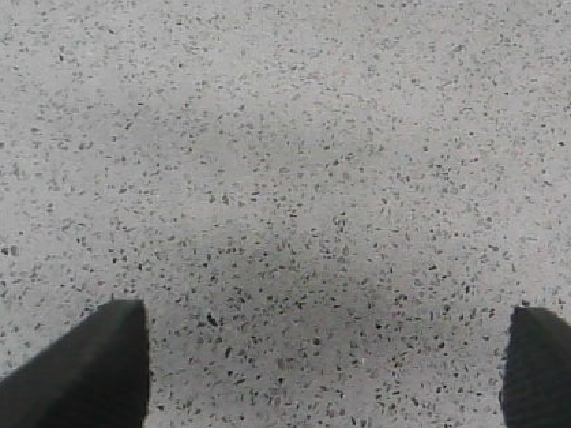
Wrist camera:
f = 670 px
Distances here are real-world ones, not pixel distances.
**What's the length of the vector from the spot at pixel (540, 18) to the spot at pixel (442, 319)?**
6.2 in

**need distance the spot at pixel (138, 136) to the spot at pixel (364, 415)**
5.8 in

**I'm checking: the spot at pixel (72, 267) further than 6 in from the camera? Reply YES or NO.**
YES

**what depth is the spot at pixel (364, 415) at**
9.4 in

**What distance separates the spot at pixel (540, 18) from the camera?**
12.2 in

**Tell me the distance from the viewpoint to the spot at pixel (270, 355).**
9.8 in

